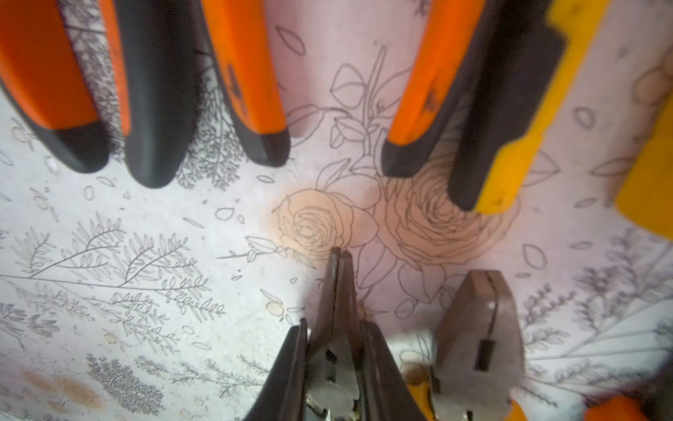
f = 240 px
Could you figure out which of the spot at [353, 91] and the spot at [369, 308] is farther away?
the spot at [369, 308]
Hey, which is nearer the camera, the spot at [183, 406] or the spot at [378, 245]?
the spot at [378, 245]
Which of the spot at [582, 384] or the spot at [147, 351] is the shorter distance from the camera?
the spot at [582, 384]
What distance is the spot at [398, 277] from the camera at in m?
about 0.085 m
